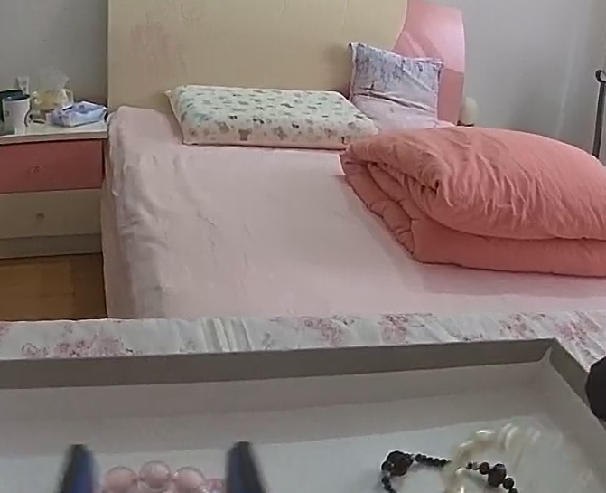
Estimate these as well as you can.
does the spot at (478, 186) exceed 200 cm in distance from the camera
nope
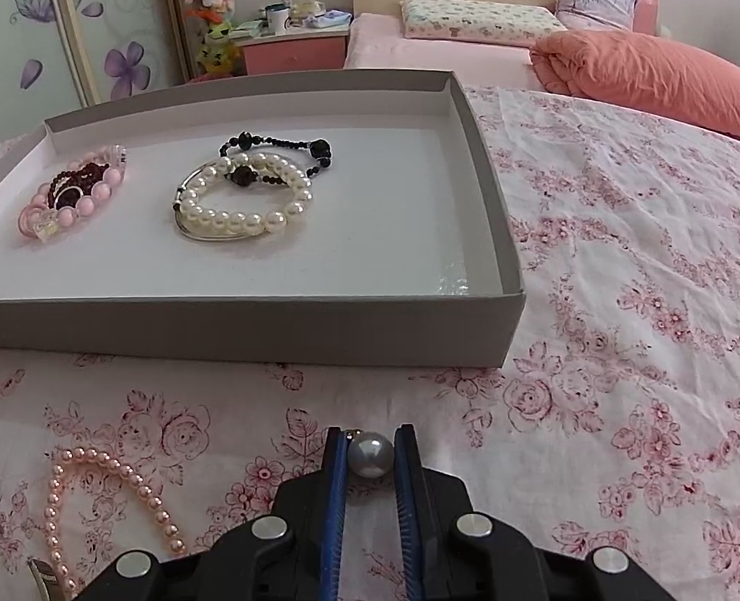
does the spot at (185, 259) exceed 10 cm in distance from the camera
yep
